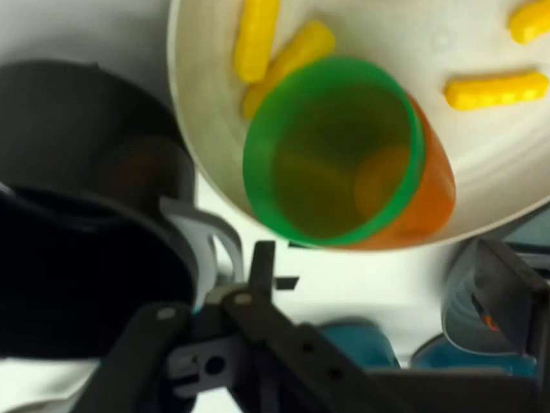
Hey, how wide's the green cup? I need it in cm. To fit around the green cup, the fingers should spread 7.4 cm.
As seen in the photo, which lies farther from the camera: the black pot or the plate? As for the black pot and the plate, the farther away is the plate.
